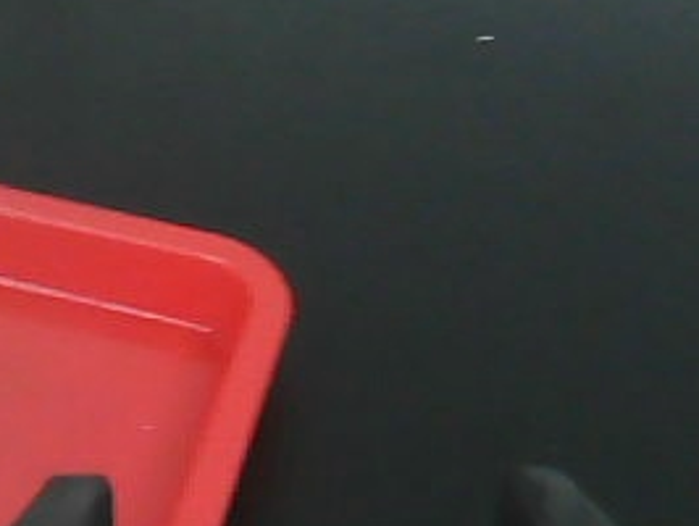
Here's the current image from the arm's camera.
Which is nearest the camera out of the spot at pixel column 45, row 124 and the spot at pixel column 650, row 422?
spot at pixel column 650, row 422
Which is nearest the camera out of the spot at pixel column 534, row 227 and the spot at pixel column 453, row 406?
spot at pixel column 453, row 406
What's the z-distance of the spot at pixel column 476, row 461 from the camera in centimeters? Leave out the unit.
47.6
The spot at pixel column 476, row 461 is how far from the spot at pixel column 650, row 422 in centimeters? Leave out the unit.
7.4
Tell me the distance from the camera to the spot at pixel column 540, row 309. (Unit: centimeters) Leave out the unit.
54.2
